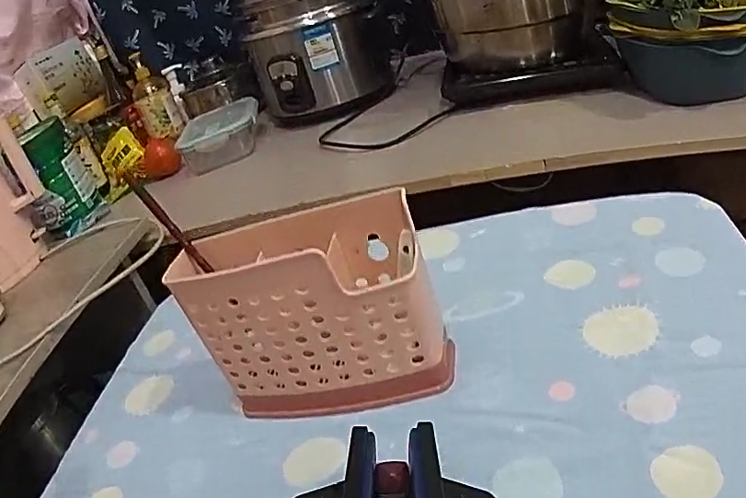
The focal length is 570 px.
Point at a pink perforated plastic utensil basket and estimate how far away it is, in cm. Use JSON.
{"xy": [305, 340], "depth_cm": 41.2}
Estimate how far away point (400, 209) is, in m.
0.40
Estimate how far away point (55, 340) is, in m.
0.59
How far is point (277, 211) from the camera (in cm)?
72.2
